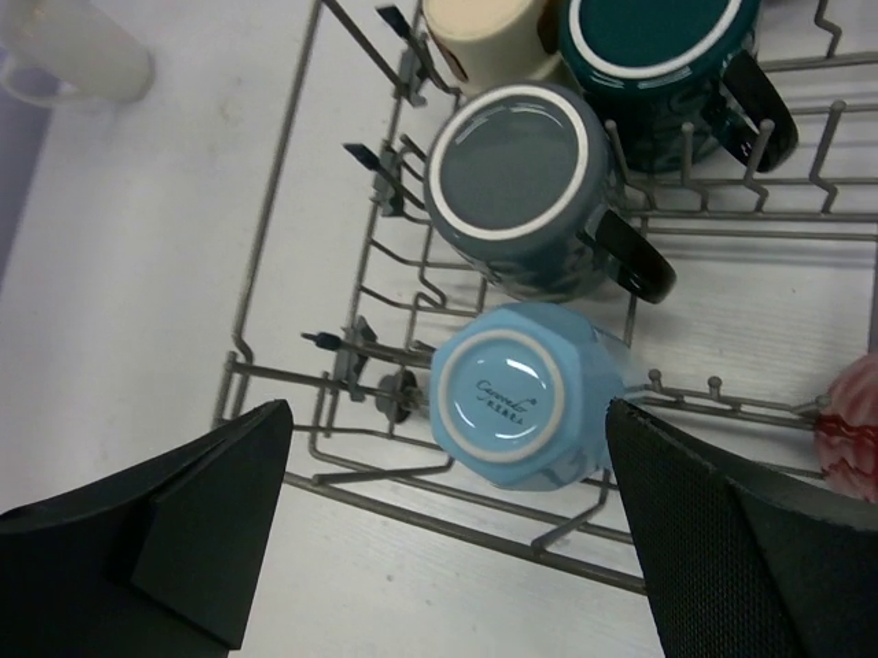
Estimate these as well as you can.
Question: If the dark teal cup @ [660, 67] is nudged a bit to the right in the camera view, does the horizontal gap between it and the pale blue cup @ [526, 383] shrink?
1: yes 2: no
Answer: 2

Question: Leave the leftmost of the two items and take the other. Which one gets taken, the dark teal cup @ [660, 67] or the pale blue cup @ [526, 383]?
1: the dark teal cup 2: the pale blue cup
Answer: 1

